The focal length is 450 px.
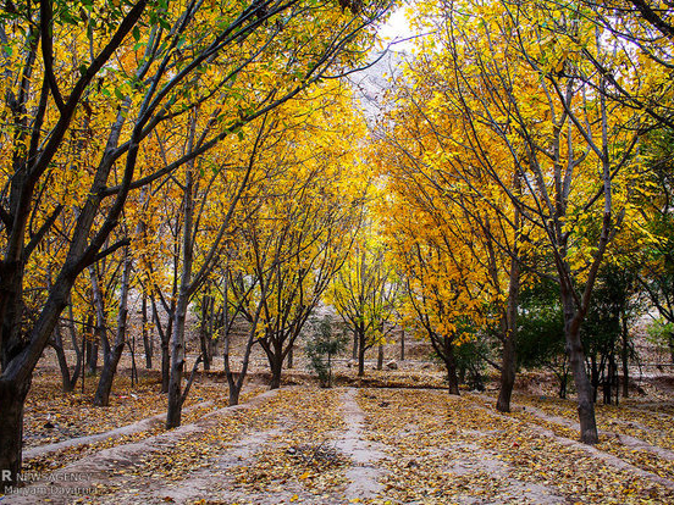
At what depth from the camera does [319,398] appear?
1563 centimetres

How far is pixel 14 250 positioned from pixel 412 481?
515cm

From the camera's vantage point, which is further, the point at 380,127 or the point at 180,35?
the point at 380,127

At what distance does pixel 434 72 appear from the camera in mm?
10291

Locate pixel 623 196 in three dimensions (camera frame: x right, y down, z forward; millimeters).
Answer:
(4952, -962, 7822)

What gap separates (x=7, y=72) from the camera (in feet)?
20.6

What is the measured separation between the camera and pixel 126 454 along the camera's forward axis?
20.2 ft

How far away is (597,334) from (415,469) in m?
14.3

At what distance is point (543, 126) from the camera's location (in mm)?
8806

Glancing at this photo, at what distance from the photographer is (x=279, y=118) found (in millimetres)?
7484

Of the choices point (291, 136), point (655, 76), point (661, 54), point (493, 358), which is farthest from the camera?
point (493, 358)

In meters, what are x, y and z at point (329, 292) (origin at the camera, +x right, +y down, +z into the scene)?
(-0.52, 2.62, 29.72)

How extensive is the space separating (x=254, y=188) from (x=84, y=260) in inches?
276

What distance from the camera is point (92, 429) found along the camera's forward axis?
9039 millimetres

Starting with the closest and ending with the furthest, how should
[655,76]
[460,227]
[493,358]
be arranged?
1. [655,76]
2. [460,227]
3. [493,358]

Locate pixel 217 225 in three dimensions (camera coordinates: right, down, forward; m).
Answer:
(-3.24, -0.75, 12.22)

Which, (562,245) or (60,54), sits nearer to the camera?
(60,54)

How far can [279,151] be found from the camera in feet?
37.3

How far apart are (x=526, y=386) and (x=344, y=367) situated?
454 inches

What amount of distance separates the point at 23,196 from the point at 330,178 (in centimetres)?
1071

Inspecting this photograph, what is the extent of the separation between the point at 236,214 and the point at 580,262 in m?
8.22

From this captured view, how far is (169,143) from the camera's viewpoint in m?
13.2
